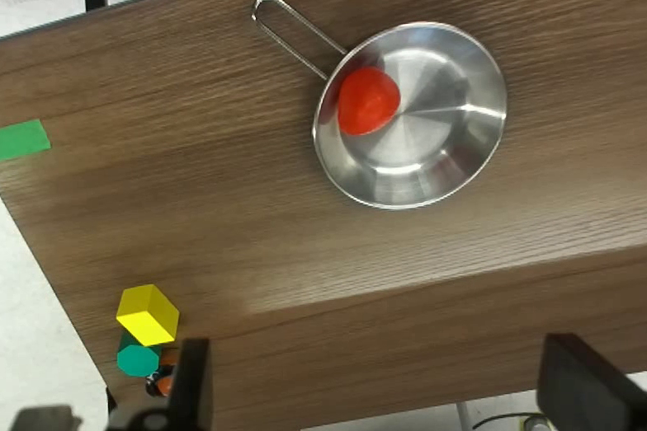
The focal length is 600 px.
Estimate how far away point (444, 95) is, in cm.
43.5
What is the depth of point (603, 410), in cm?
13.2
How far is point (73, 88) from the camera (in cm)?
43.3
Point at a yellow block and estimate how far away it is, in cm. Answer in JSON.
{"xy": [147, 316], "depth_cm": 51.1}
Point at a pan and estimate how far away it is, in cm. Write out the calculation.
Position in the image: (435, 133)
Edges: (358, 202), (385, 29)
Span in the image = sqrt((385 - 358)^2 + (202 - 29)^2) = 175 px
Physical span: about 12.5 cm
Depth = focal length * physical span / span in the image = 600 * 12.5 / 175 = 42.9 cm
